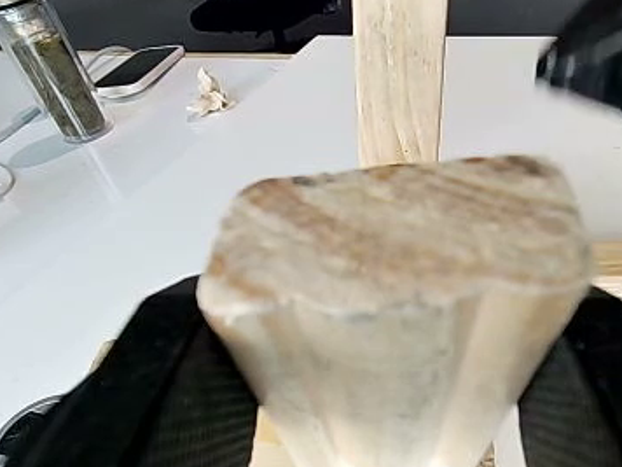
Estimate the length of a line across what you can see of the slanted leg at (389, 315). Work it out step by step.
Physical span: about 5.0 cm
Edge pixels: (225, 211), (518, 396)
Span in the image = sqrt((518 - 225)^2 + (396 - 211)^2) = 347 px
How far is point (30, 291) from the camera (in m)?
0.415
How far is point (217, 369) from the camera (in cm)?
6.9
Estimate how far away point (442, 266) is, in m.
0.063
